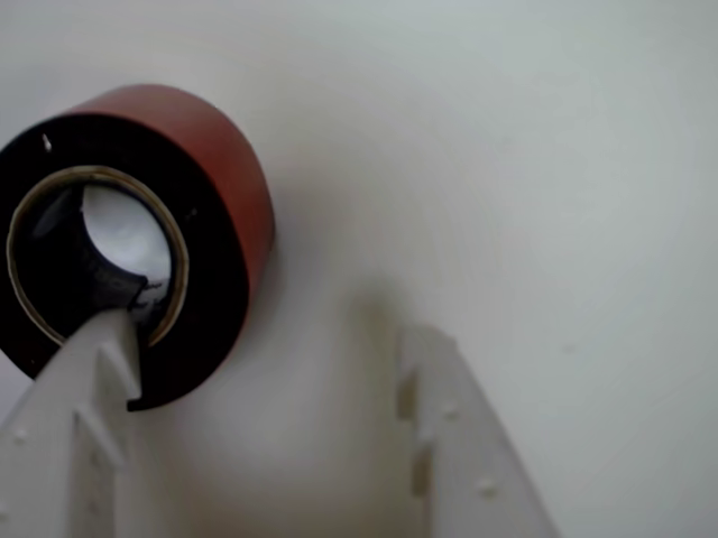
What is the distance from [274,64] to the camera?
9.9cm

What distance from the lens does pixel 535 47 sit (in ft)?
0.325

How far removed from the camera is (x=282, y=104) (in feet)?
0.334

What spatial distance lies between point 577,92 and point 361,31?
3.26 inches

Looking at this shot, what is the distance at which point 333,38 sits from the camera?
0.322 feet

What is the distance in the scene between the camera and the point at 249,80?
0.100 m

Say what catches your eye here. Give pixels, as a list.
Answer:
- red roll [229,178]

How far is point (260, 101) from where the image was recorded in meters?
0.101

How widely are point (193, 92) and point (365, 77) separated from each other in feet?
0.206

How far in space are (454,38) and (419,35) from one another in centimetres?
1.3

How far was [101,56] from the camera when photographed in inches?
3.85

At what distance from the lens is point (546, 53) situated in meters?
0.099

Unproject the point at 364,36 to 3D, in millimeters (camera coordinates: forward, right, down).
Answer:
(98, 5, -83)

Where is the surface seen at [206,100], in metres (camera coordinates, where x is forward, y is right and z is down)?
(0.101, -0.053, -0.062)
